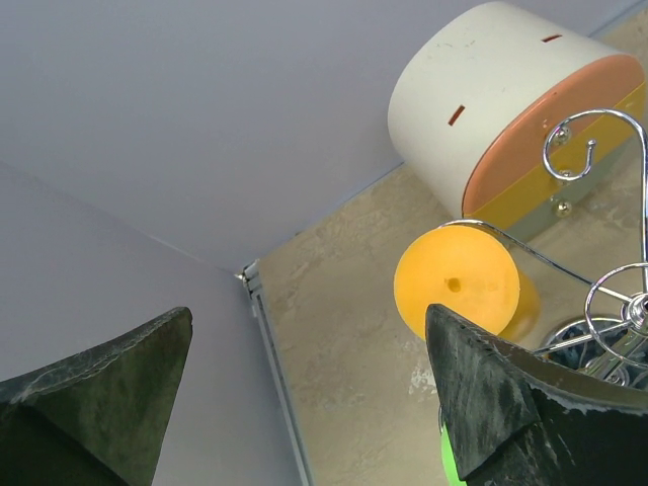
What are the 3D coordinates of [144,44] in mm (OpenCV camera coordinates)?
(-210, -230, 442)

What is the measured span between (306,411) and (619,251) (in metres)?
0.499

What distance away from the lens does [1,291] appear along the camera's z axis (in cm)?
39.8

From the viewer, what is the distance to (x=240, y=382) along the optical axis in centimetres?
64.3

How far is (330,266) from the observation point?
707mm

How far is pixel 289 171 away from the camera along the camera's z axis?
659mm

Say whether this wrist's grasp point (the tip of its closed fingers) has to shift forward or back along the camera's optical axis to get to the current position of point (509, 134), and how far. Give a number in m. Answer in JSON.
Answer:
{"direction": "forward", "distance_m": 0.214}

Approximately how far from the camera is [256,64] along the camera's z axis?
1.649 feet

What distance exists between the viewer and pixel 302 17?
47.9cm

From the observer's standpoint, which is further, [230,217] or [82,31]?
[230,217]

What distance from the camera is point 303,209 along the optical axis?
2.421 feet

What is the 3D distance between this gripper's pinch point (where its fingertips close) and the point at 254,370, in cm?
59.2

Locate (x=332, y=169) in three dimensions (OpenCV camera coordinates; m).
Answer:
(0.006, -0.133, 0.686)

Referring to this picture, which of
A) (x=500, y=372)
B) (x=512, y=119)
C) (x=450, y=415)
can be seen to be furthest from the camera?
(x=512, y=119)

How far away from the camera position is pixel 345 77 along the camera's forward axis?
56.0 centimetres

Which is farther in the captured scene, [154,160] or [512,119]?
[154,160]

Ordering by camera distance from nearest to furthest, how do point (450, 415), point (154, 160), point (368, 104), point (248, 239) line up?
point (450, 415)
point (154, 160)
point (368, 104)
point (248, 239)

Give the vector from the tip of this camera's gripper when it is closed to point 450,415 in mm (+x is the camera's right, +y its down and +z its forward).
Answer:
(45, 27, -28)

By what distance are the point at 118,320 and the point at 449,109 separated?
47.3 cm

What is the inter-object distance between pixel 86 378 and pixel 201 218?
618 mm

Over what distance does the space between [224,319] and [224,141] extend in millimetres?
314

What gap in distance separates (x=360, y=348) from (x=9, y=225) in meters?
0.488

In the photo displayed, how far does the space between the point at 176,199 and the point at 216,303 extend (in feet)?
0.655

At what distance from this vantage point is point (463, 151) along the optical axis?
39.6 cm

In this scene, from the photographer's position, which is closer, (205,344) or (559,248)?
(559,248)

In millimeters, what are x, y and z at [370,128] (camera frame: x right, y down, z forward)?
(67, -193, 643)

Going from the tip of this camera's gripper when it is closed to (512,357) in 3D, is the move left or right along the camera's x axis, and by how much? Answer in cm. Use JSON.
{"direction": "right", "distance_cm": 5.1}
